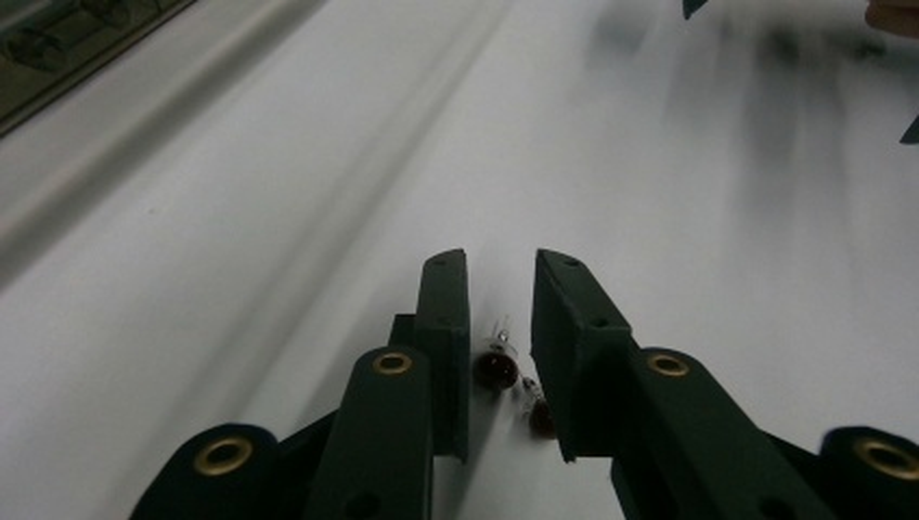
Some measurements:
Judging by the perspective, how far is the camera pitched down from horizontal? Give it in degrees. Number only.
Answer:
58
